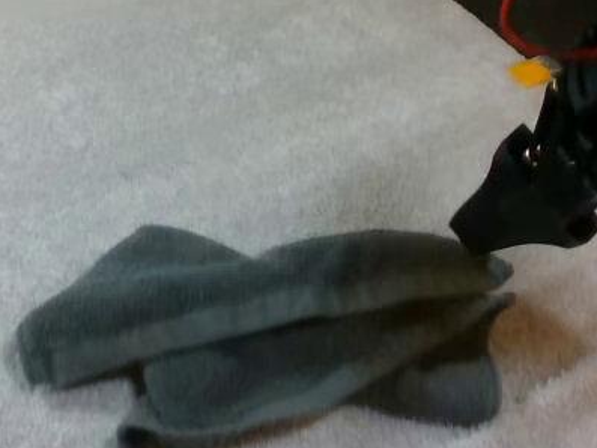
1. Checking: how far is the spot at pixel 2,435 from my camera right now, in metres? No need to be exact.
About 0.44 m.
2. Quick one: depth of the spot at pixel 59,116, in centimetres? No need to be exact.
About 61 cm.
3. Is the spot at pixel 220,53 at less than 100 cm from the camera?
Yes.
